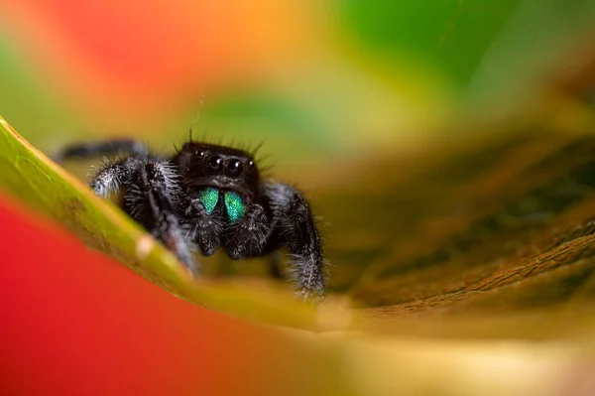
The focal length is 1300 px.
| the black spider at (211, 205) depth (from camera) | 2.2 in |
